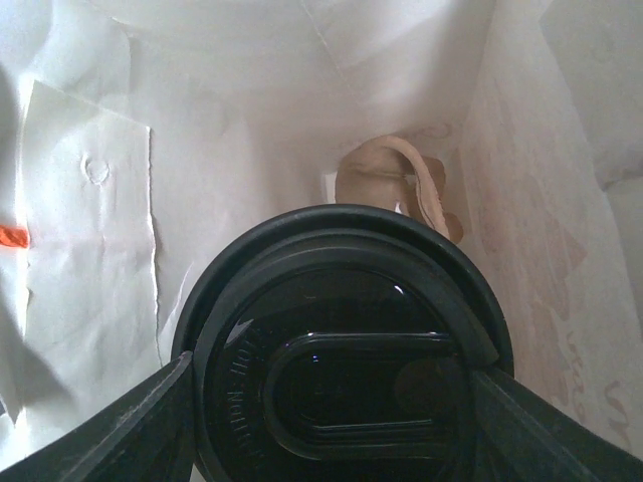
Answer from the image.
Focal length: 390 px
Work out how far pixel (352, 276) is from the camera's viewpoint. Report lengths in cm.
I'd say 9.2 centimetres.
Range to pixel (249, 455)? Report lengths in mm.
Estimated at 87 millimetres.
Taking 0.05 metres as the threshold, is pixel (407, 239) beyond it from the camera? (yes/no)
Yes
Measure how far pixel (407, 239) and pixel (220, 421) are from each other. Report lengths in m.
Looks like 0.061 metres.
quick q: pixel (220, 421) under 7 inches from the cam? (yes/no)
Yes
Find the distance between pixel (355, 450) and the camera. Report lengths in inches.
Roughly 3.5 inches from the viewpoint.
